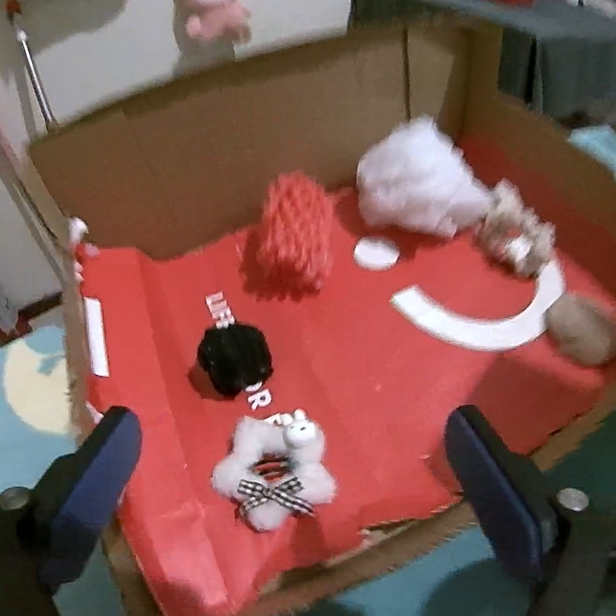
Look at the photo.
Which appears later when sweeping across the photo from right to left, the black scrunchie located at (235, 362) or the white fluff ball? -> The black scrunchie.
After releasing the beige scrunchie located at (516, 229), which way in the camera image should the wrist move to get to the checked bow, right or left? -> Left.
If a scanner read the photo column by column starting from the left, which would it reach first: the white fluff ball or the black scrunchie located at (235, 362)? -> The black scrunchie.
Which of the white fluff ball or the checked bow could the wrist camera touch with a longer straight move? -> The white fluff ball.
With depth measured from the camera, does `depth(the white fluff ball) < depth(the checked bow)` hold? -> No.
